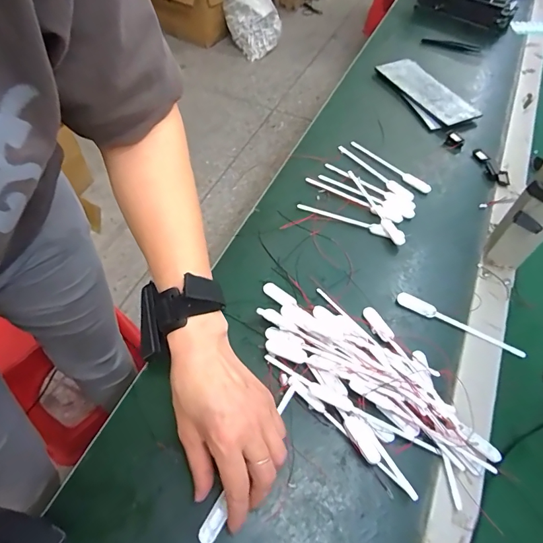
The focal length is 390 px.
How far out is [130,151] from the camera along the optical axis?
0.341 m

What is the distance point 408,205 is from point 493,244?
0.120 metres

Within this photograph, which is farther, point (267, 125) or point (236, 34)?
point (236, 34)

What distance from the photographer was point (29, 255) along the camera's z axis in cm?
44.4

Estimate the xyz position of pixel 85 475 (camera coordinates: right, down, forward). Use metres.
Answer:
(-0.164, 0.180, 0.346)

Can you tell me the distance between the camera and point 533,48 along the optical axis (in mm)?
792

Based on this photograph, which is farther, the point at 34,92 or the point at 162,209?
the point at 162,209

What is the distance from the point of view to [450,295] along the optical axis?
47.1 cm

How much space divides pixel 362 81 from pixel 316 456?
2.102 ft

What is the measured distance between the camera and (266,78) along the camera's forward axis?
1.919 m

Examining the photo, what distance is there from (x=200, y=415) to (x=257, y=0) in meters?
2.124

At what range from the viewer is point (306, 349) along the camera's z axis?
41.1 cm

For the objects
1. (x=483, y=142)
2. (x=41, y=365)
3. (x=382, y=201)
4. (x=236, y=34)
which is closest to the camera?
(x=382, y=201)

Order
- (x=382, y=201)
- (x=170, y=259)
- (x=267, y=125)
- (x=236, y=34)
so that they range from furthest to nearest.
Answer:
1. (x=236, y=34)
2. (x=267, y=125)
3. (x=382, y=201)
4. (x=170, y=259)

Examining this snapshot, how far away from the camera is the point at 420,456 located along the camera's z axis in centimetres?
36.4

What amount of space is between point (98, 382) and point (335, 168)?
23.50 inches

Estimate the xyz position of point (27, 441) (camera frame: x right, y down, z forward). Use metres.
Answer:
(-0.354, 0.247, 0.568)

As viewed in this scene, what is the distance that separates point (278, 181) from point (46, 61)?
36.6cm

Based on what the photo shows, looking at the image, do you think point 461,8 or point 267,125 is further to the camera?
point 267,125

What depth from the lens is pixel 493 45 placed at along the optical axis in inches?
31.34

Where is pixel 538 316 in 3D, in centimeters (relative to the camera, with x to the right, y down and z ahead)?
(31.9, 5.4, 46.7)

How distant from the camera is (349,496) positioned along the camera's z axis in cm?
34.9

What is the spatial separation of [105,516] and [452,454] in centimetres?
31.1
